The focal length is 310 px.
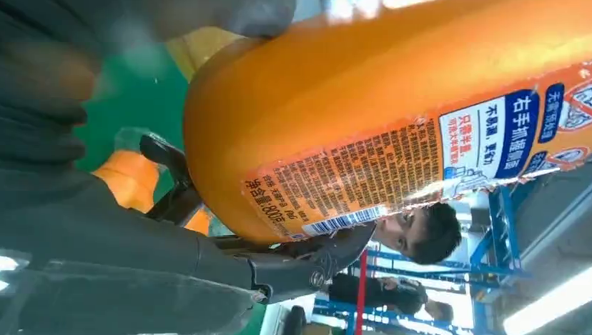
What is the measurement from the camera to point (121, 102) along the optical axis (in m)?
0.313

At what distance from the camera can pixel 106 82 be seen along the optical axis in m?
0.295

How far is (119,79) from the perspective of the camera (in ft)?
1.012

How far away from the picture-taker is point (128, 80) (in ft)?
1.048

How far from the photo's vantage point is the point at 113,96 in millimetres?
304

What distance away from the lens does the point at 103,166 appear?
0.278m

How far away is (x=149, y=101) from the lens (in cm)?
35.0

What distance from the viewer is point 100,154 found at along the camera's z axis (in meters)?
0.294
